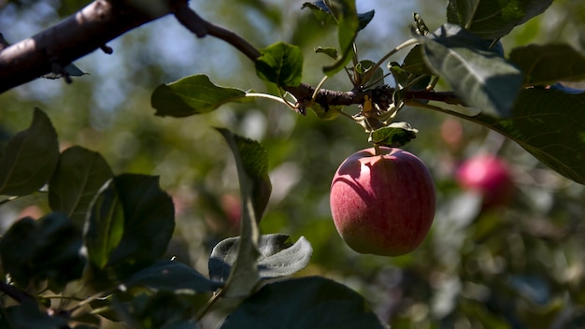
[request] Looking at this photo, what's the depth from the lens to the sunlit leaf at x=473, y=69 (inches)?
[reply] 25.4
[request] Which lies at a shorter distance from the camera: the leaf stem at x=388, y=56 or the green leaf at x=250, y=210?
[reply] green leaf
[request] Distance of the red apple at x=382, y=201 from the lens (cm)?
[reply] 85.0
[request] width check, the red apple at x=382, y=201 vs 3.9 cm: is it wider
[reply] yes
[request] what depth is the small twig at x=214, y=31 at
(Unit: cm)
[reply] 70.3
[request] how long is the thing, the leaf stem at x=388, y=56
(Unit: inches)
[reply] 1.9
